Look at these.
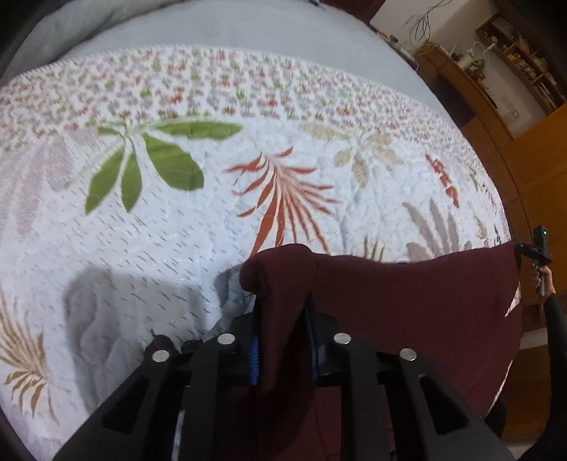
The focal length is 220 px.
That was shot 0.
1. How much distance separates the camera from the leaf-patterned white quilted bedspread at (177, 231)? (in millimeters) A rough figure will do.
123
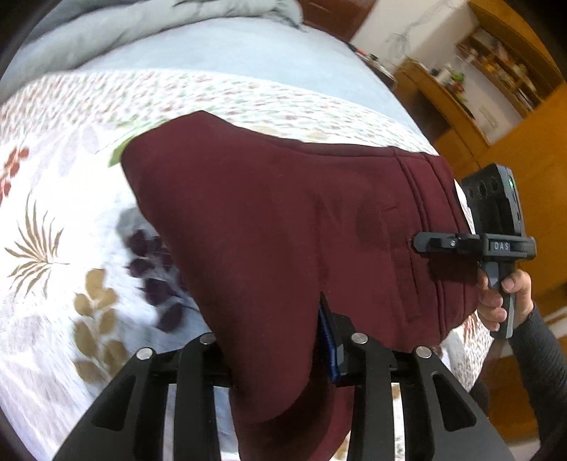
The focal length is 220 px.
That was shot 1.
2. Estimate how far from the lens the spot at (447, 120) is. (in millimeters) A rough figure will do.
1216
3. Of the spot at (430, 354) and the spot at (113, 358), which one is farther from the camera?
spot at (113, 358)
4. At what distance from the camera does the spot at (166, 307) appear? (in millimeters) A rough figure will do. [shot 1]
155
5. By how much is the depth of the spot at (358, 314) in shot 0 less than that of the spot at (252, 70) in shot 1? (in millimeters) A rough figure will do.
236
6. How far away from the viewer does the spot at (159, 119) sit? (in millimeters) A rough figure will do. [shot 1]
230
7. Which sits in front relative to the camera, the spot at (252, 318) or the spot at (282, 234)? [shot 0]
spot at (252, 318)
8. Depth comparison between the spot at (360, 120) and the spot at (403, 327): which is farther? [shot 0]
spot at (360, 120)
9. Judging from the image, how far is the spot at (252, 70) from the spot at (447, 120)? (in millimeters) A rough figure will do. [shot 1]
1798
